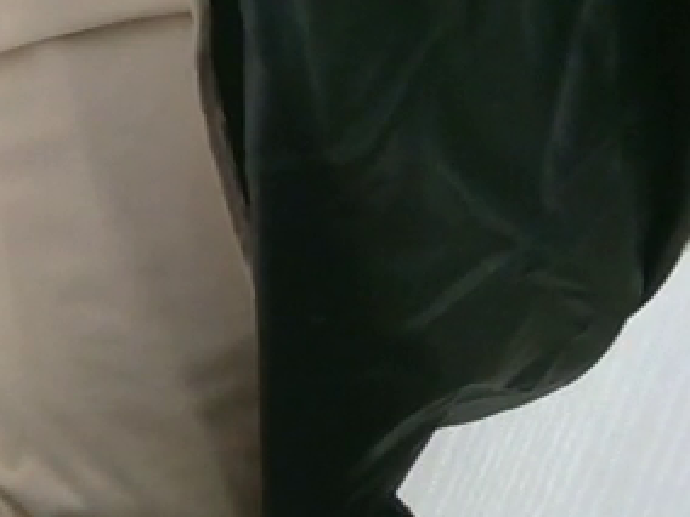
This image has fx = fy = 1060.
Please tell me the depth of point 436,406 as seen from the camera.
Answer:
11.2 cm
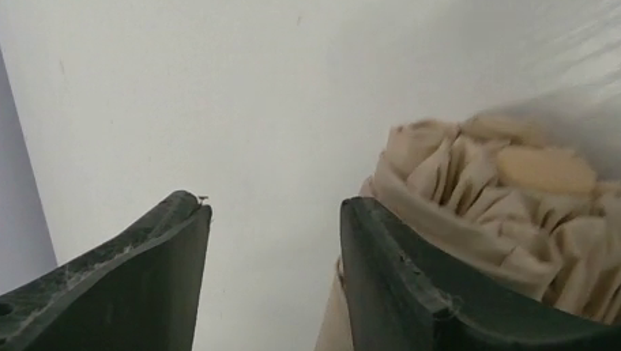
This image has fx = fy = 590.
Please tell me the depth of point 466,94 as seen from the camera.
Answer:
16.9 cm
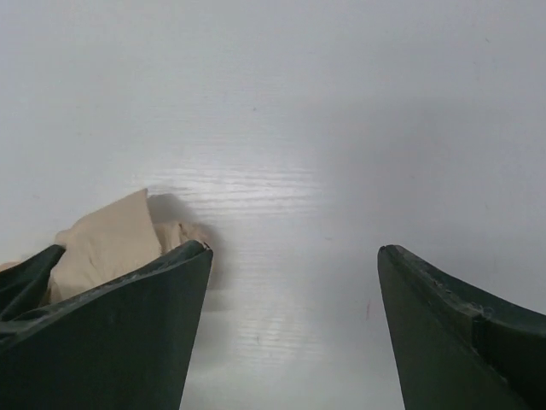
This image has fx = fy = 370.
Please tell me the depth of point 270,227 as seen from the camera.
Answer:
31.3 cm
